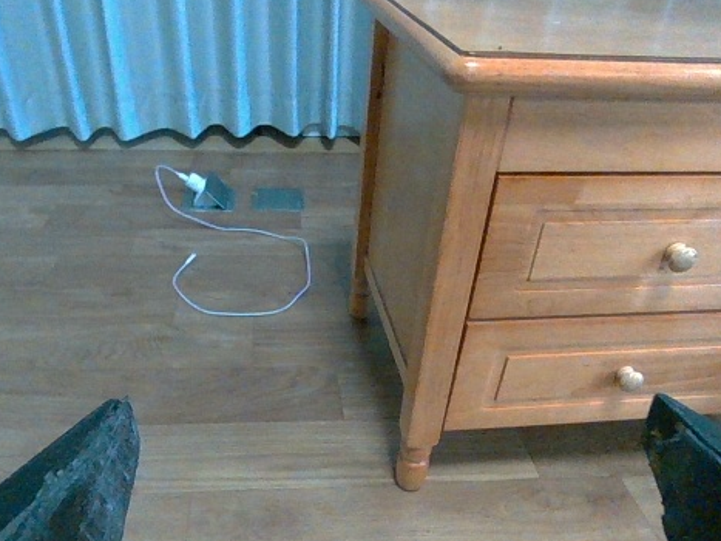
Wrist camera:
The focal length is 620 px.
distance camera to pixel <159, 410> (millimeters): 822
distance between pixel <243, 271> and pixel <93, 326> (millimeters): 290
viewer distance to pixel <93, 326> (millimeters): 966
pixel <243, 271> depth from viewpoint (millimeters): 1143
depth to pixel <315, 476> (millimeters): 746
